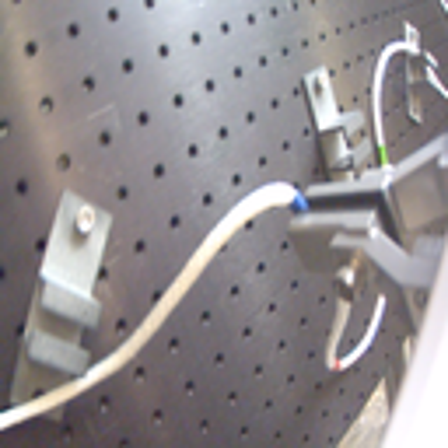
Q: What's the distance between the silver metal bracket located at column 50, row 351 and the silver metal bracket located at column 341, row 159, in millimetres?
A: approximately 229 millimeters
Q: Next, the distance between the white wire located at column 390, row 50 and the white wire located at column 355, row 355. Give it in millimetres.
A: approximately 230 millimeters
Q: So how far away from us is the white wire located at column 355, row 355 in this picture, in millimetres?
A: approximately 300 millimeters
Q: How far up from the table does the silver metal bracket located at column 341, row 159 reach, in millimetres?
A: approximately 28 millimeters
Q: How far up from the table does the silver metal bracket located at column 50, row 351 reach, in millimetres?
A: approximately 28 millimeters
